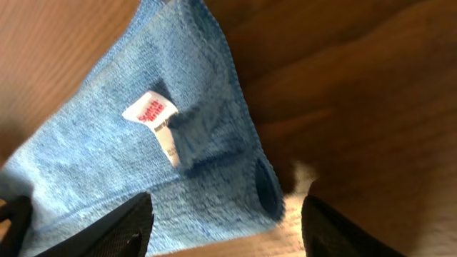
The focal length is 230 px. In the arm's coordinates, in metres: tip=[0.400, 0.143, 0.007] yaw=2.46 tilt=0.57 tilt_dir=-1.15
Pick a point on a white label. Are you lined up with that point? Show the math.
White label: at (151, 111)
Where the gripper would land: (225, 212)
Offset right in the image ≈ -0.044 m
Offset up in the image ≈ 0.039 m
Image right, in the arm's axes = (cos(yaw), sin(yaw)) = (cos(2.46), sin(2.46)) = (-0.777, 0.630)
Image up, in the arm's axes = (-sin(yaw), cos(yaw)) = (-0.630, -0.777)
Move = offset right * image right + offset up * image up = -0.044 * (-0.777, 0.630) + 0.039 * (-0.630, -0.777) = (0.010, -0.058) m
Target = tip + move = (0.400, 0.143) + (0.010, -0.058) = (0.410, 0.085) m
Distance to move = sqrt(0.010^2 + (-0.058)^2) = 0.059 m
Lined up (within 0.02 m)? 0.059 >= 0.02, so no
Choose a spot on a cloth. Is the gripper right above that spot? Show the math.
Cloth: at (91, 160)
Where the gripper would land: (225, 212)
Offset right in the image ≈ -0.100 m
Offset up in the image ≈ 0.004 m
Image right, in the arm's axes = (cos(yaw), sin(yaw)) = (cos(2.46), sin(2.46)) = (-0.777, 0.630)
Image up, in the arm's axes = (-sin(yaw), cos(yaw)) = (-0.630, -0.777)
Move = offset right * image right + offset up * image up = -0.100 * (-0.777, 0.630) + 0.004 * (-0.630, -0.777) = (0.075, -0.066) m
Target = tip + move = (0.400, 0.143) + (0.075, -0.066) = (0.475, 0.077) m
Distance to move = sqrt(0.075^2 + (-0.066)^2) = 0.100 m
Lined up (within 0.02 m)? 0.100 >= 0.02, so no
